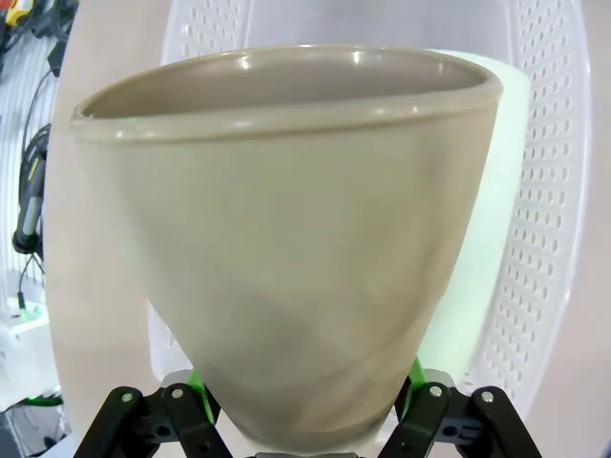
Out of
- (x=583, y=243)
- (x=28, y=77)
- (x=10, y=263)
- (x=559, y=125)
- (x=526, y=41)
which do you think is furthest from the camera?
(x=10, y=263)

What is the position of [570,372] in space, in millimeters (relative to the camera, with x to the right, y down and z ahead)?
(201, 100, 197)

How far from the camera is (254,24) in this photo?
0.216 metres

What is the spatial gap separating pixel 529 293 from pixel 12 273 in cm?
80.0

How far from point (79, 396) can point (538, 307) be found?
440 mm

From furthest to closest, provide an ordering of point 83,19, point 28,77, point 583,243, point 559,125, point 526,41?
1. point 28,77
2. point 83,19
3. point 583,243
4. point 526,41
5. point 559,125

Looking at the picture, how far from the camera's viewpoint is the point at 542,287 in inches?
5.67

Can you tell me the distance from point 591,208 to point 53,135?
0.466m

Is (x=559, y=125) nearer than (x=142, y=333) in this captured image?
Yes

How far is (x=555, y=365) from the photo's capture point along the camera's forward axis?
199 millimetres

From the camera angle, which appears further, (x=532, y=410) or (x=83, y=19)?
(x=83, y=19)

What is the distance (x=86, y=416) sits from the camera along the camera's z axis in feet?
1.045

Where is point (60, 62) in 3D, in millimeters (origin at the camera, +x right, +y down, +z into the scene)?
(-403, -292, 413)

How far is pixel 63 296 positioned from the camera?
29.5 cm

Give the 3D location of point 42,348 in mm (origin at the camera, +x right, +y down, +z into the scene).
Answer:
(-436, 178, 437)

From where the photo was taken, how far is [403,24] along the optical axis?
194 millimetres

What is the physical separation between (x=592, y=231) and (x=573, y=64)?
126mm

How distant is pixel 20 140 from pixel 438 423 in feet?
2.393

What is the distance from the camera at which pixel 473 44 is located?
18.5 cm

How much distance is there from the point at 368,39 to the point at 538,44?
0.110 m

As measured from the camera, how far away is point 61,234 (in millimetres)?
284

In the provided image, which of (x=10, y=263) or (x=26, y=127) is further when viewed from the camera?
(x=10, y=263)

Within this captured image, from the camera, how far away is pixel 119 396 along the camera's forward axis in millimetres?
87
